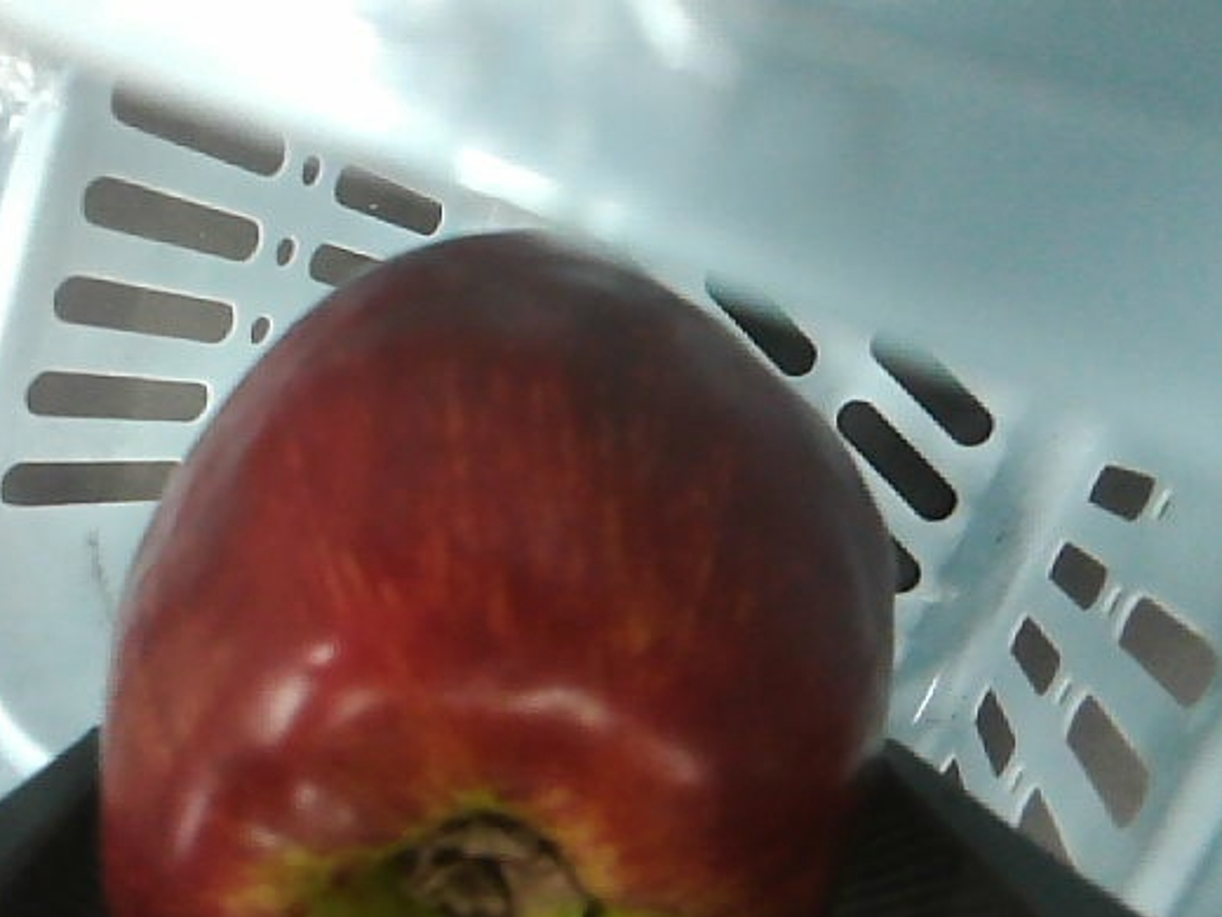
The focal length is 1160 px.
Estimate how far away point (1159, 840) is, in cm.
14.9
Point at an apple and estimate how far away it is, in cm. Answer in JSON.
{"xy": [504, 647], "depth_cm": 8.4}
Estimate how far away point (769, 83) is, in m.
0.098
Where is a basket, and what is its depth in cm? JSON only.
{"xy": [90, 252], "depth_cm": 18.5}
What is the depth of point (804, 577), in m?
0.095
